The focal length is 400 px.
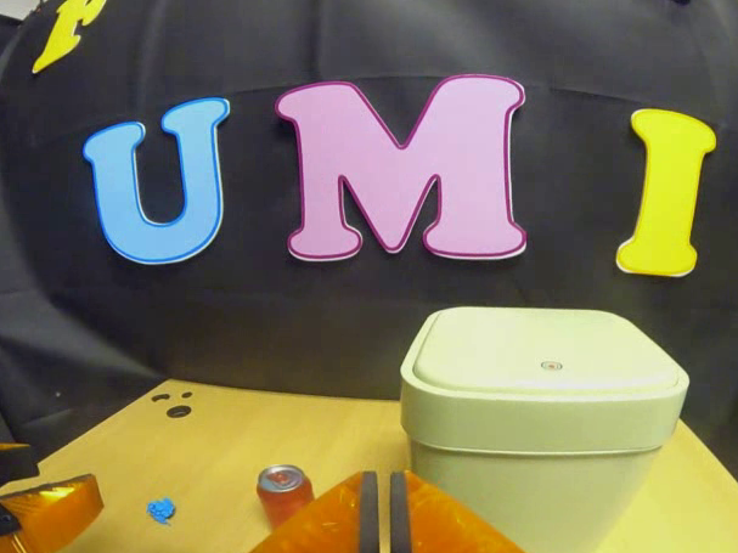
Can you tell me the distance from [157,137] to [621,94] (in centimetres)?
73.1

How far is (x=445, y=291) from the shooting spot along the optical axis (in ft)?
1.930

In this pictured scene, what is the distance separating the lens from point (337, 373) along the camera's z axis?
0.727m

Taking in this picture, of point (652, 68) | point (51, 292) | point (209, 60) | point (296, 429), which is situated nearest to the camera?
point (652, 68)

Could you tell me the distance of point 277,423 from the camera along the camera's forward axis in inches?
26.50

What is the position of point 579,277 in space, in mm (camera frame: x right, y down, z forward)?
(320, -4, 536)

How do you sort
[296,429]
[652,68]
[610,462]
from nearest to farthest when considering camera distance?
[610,462], [652,68], [296,429]

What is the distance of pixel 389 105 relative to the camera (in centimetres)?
50.0

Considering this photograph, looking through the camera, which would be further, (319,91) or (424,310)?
(424,310)

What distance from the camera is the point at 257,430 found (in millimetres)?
647

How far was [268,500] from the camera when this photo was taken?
0.334 meters

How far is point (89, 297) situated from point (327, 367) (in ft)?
1.925

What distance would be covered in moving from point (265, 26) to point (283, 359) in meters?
0.687

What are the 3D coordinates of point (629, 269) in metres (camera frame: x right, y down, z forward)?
(0.403, -0.023, 0.511)

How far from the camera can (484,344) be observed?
27.9 centimetres

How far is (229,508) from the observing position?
42.5 centimetres

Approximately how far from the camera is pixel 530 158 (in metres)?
0.487

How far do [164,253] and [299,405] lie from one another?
42.9cm

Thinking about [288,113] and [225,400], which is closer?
[288,113]

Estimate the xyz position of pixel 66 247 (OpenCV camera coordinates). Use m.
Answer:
(-0.676, -0.094, 0.678)

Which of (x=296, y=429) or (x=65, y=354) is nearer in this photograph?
(x=296, y=429)

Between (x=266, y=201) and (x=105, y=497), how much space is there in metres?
0.602

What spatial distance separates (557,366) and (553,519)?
0.440 ft
